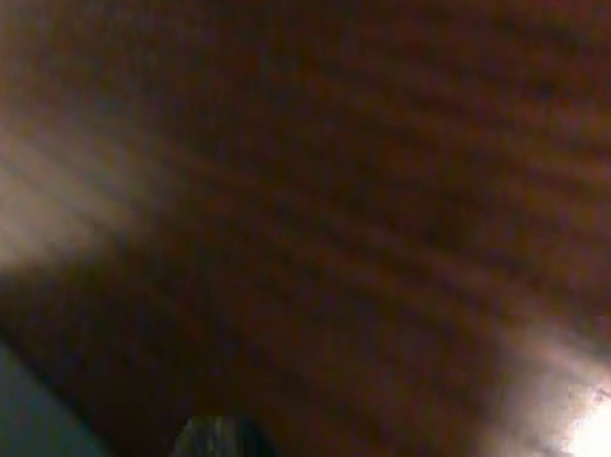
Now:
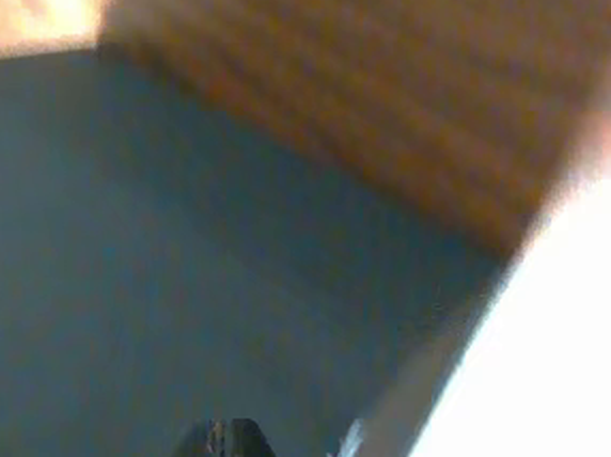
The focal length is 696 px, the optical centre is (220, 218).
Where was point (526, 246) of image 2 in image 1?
out of view
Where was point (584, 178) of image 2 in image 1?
out of view
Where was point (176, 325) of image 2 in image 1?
out of view
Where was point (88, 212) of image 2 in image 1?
out of view
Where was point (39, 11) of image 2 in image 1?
out of view
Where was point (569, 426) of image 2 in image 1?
out of view
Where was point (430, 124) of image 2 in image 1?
out of view
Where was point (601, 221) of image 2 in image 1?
out of view
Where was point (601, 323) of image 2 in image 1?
out of view
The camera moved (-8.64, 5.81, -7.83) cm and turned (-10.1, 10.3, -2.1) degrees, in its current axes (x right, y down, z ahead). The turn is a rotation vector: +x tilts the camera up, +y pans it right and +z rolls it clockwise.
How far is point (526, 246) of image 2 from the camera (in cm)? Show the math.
Same point in image 1: out of view, so can't triangulate
Depth ≈ 22.0 cm
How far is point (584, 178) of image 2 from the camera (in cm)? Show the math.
Same point in image 1: out of view, so can't triangulate
Depth ≈ 20.3 cm
